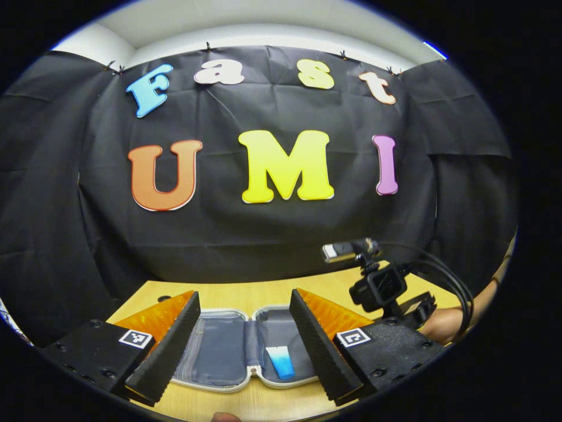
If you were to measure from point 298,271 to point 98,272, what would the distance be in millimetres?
885

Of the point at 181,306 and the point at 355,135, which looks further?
the point at 355,135

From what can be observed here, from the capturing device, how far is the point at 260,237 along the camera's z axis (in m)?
0.673

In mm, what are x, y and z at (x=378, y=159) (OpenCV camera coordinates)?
(449, -257, 739)

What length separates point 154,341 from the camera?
0.054 meters

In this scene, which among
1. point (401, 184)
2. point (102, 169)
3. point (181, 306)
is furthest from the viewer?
point (401, 184)

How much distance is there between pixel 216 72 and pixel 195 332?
108.6 centimetres

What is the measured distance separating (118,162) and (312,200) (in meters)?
0.822

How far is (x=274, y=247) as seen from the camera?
685mm

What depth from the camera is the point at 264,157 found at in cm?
65.6

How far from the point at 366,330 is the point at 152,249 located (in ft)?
2.498

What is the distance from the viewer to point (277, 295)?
578 mm

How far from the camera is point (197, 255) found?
0.633 m

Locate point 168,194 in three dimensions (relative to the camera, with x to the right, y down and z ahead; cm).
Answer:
(-41.5, -7.4, 60.7)

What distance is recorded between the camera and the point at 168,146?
600mm

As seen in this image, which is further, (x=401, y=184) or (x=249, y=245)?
(x=401, y=184)

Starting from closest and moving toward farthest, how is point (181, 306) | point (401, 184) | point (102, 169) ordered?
point (181, 306)
point (102, 169)
point (401, 184)

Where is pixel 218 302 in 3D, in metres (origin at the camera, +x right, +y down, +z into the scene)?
(-0.190, 0.338, 0.517)

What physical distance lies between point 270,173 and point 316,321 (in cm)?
61.7

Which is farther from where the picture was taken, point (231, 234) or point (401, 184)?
point (401, 184)

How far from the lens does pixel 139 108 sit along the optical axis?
0.543 m

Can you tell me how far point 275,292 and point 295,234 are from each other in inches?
9.97

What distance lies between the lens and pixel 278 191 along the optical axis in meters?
0.675
